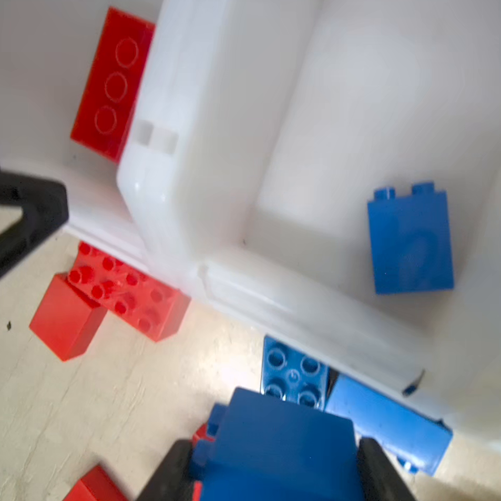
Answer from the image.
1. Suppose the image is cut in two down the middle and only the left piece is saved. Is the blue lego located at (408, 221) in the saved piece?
no
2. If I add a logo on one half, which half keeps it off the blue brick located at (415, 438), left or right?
left
